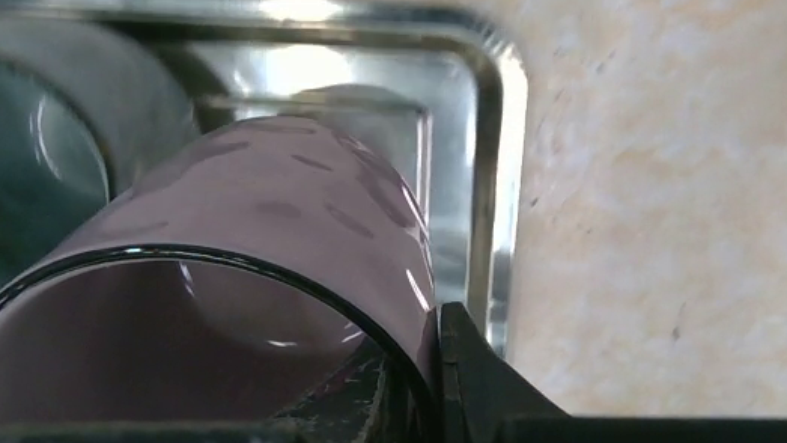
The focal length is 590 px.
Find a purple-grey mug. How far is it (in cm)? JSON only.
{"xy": [193, 344], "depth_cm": 15.7}
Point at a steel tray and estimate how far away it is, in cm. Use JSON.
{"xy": [420, 80], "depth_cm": 25.9}
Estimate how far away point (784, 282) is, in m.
0.300
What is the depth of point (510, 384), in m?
0.092
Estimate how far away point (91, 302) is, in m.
0.126
